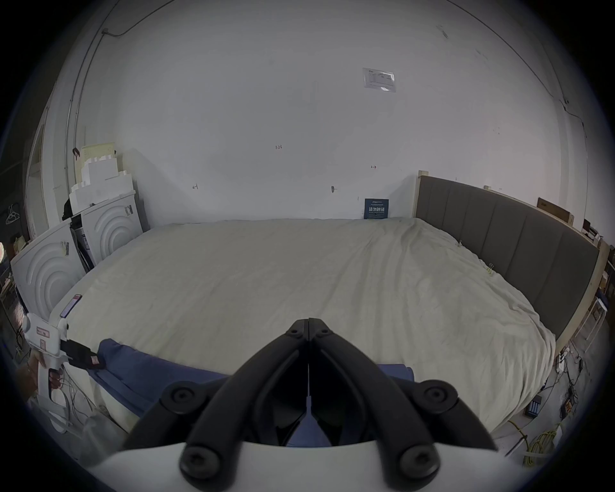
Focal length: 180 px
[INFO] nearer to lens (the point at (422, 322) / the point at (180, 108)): The point at (422, 322).
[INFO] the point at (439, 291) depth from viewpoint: 0.44 metres.
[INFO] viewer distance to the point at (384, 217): 1.21 metres.
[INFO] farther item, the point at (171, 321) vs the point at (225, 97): The point at (225, 97).
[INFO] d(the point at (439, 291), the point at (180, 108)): 1.81 metres.
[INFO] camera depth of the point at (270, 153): 1.05 metres.
